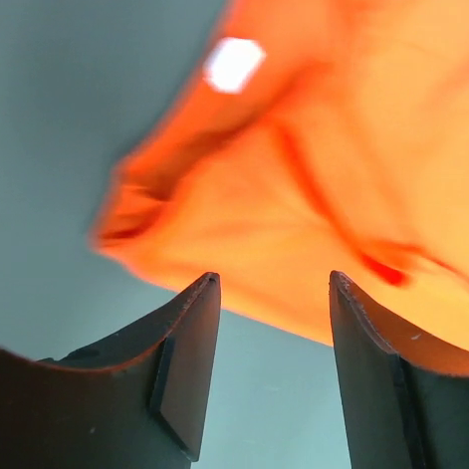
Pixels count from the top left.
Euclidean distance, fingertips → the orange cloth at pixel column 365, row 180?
~5.7in
